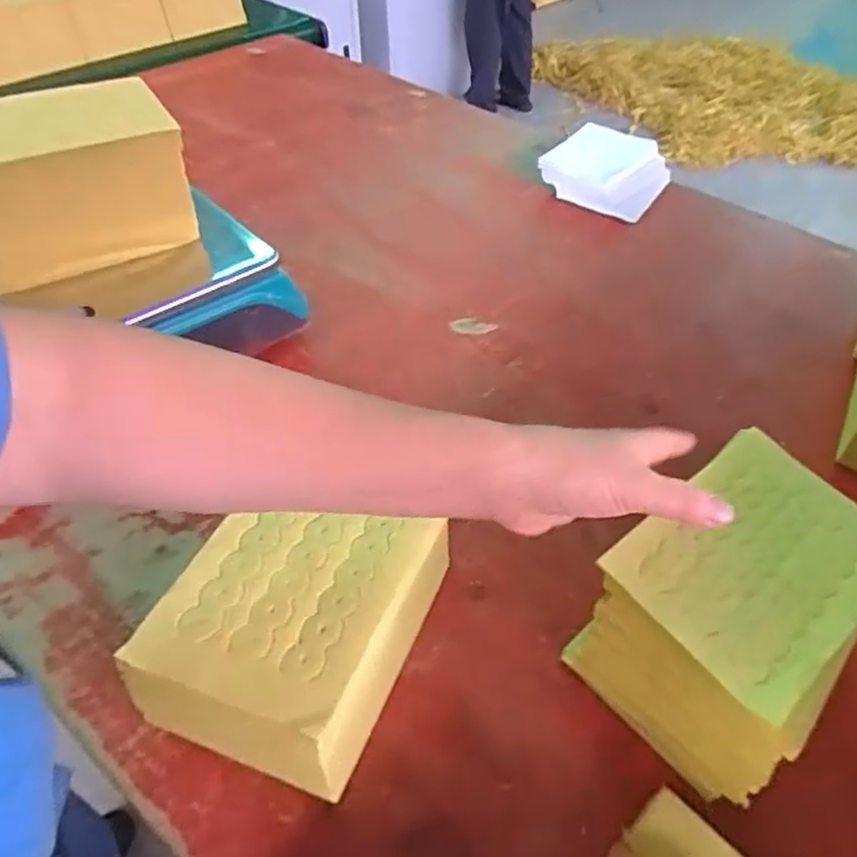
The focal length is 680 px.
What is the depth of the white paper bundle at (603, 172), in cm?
96.3
